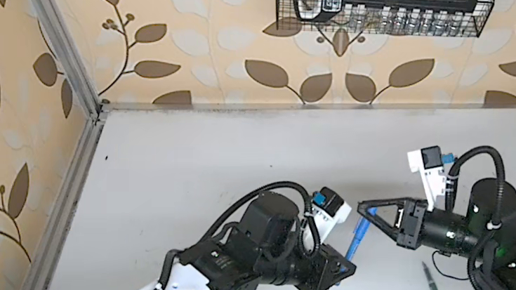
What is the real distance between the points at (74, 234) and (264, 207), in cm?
58.9
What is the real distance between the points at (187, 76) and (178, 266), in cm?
70.0
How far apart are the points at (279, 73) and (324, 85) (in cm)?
11.1
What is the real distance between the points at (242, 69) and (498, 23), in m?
0.564
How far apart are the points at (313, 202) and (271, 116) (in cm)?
53.6
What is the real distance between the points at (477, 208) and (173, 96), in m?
0.823
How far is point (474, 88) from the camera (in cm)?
121.6
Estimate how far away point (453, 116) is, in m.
1.225
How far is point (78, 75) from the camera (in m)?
1.176
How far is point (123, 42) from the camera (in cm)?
112.8
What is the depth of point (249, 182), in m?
0.762
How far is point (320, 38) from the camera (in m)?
1.113
